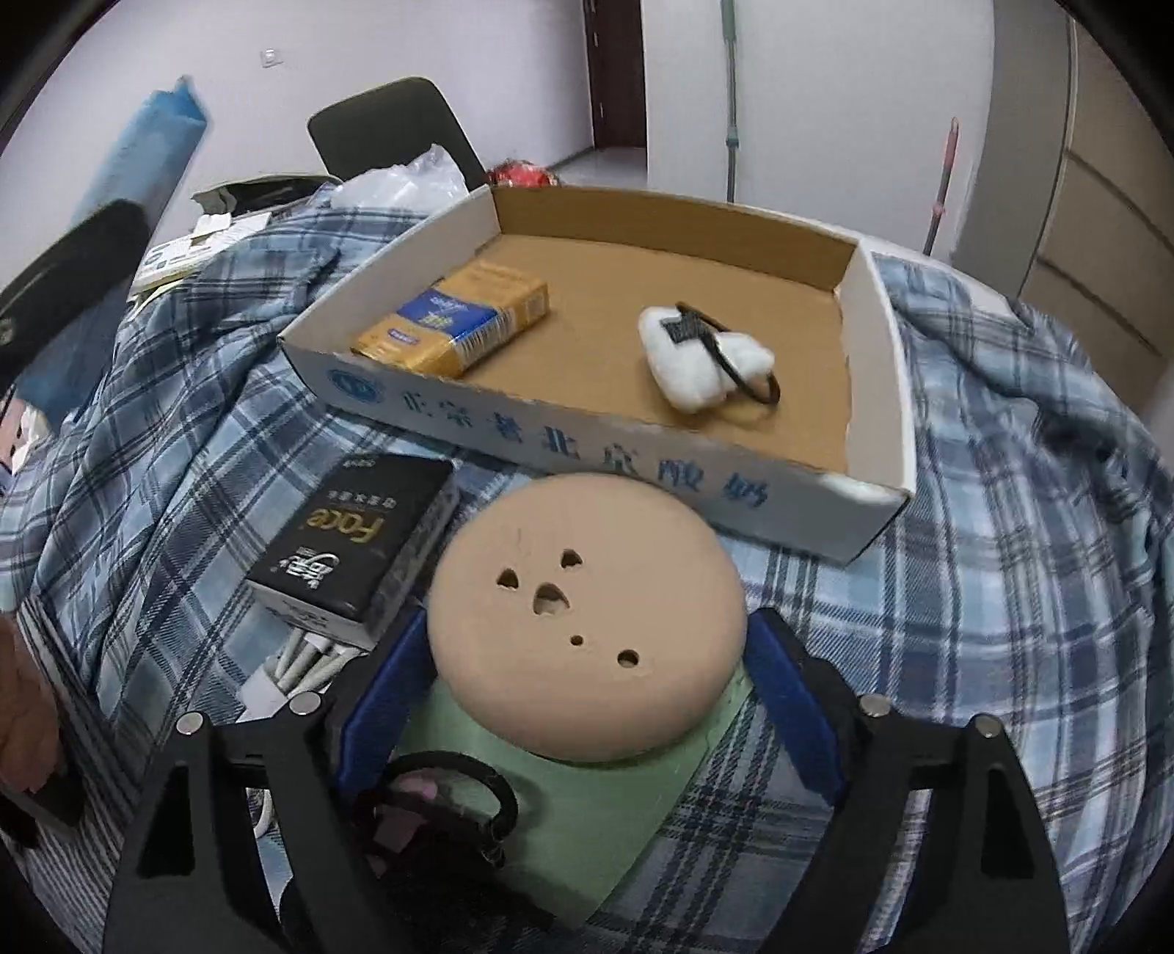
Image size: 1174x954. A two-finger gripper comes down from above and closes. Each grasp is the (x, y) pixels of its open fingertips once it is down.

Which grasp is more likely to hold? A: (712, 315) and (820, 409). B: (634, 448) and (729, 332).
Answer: B

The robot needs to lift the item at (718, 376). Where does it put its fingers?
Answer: [[602, 410], [797, 364]]

